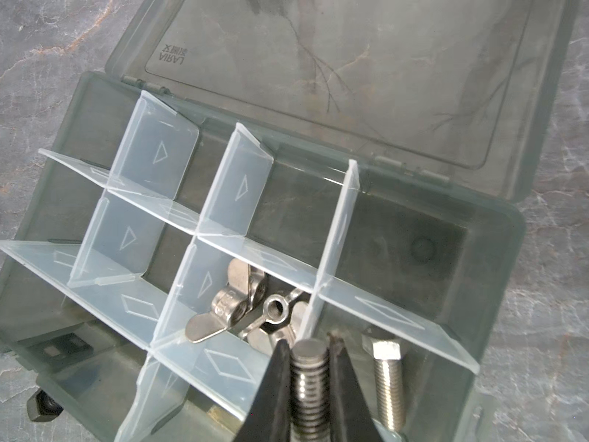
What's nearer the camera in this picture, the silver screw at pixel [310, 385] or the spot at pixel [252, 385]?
The silver screw at pixel [310, 385], it seems.

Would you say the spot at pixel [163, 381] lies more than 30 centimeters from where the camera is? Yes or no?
no

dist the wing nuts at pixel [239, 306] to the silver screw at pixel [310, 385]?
I'd say 9.0 centimeters.

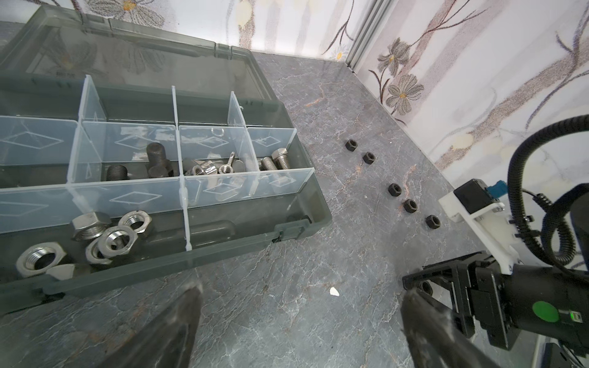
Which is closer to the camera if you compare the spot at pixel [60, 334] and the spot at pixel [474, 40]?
The closer one is the spot at pixel [60, 334].

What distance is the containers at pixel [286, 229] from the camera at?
The depth is 20.9 centimeters.

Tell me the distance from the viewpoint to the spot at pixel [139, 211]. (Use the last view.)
19.7 centimeters, roughly.

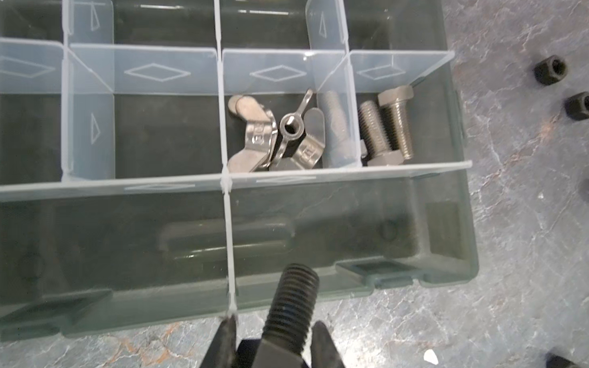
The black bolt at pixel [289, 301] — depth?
It's roughly 9.6 centimeters from the lens.

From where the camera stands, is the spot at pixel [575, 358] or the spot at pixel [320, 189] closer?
the spot at pixel [320, 189]

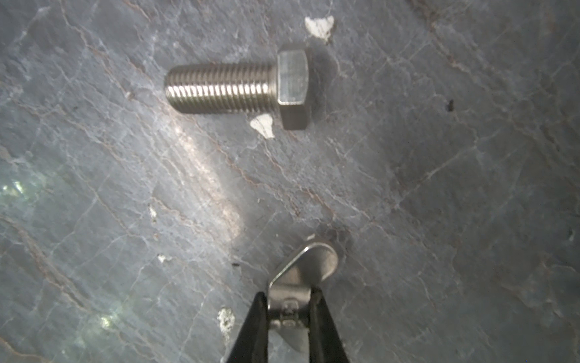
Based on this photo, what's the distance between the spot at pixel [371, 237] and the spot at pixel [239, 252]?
About 5.8 centimeters apart.

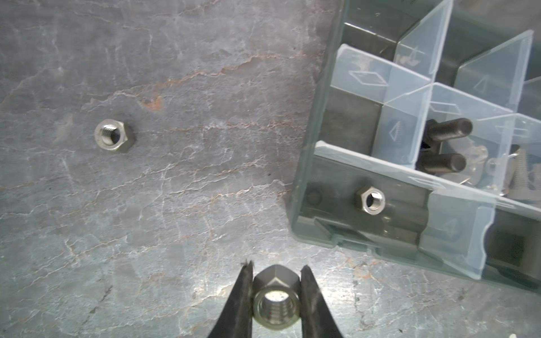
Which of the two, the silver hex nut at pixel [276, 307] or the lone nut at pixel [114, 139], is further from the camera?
Probably the lone nut.

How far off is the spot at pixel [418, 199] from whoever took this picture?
The camera is 19.7 centimeters from the spot at pixel [418, 199].

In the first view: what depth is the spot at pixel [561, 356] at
Approximately 13.2 centimeters.

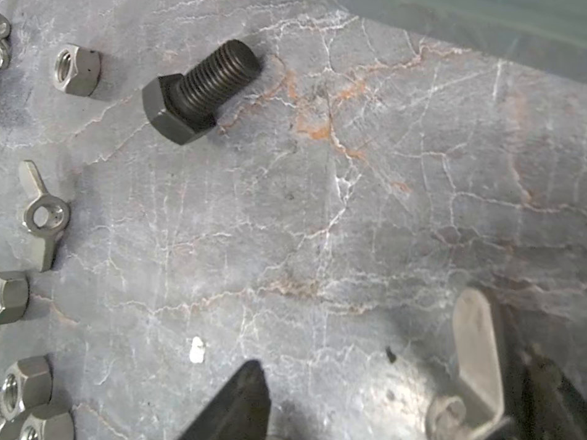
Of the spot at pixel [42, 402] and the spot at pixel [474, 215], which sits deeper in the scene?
The spot at pixel [42, 402].

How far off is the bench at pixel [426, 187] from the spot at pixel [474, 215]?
Roughly 1.6 centimeters.

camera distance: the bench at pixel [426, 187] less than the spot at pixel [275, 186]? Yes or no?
yes

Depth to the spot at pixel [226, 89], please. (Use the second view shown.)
I'd say 36.3 centimeters.

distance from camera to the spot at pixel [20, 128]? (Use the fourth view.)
Estimated at 9.2 centimeters.

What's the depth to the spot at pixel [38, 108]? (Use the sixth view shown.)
That's 29.4 centimeters.

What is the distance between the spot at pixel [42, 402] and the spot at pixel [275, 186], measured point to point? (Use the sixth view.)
That's roughly 17.8 centimeters.

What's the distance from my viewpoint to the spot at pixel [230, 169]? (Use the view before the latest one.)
That's 17.9 centimeters.

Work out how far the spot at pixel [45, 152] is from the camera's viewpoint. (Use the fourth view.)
It's roughly 9.3 centimeters from the lens.

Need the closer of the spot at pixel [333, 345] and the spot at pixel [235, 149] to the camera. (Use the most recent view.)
The spot at pixel [333, 345] is closer.

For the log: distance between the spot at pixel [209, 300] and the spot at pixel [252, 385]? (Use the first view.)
roughly 5.9 centimeters

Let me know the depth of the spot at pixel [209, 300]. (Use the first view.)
17.6 centimeters from the camera.

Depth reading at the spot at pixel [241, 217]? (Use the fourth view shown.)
The spot at pixel [241, 217] sits about 9.7 centimeters away.

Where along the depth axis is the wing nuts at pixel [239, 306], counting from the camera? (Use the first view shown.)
Around 15.9 centimeters.

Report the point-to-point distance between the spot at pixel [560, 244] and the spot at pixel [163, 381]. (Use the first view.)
About 24.9 centimeters apart.

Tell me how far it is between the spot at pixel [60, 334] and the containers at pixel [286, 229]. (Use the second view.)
Straight line: 18.1 centimeters.

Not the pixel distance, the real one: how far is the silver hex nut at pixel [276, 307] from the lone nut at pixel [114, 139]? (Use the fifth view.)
I'd say 18.6 centimeters.

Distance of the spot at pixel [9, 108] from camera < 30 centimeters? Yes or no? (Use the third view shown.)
yes

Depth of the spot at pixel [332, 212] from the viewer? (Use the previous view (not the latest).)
Around 18.8 centimeters.

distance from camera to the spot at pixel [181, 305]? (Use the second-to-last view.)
Close to 17.5 centimeters.

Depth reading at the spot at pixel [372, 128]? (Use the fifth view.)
19.2 centimeters, roughly.

